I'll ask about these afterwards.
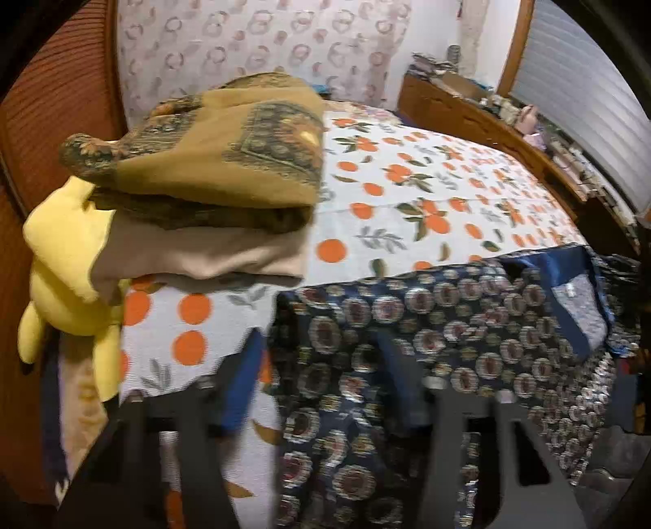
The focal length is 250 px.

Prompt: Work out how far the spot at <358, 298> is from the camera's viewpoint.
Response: roughly 4.3 in

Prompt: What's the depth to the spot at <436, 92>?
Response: roughly 53.0 in

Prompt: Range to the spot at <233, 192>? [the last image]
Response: roughly 4.6 in

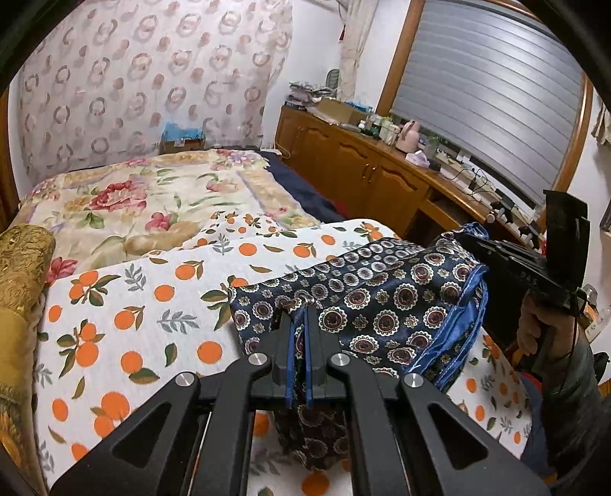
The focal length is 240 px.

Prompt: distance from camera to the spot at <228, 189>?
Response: roughly 32.4 in

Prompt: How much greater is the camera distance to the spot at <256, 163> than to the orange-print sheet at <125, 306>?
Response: roughly 36.2 in

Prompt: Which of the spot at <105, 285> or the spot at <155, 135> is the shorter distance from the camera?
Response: the spot at <105, 285>

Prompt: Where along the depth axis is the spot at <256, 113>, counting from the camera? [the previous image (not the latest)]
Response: roughly 6.0 in

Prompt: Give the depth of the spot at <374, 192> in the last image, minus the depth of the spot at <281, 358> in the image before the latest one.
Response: 47.9 in

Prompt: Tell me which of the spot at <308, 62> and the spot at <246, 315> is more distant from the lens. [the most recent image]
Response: the spot at <308, 62>

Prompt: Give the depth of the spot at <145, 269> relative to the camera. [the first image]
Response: roughly 4.9 in

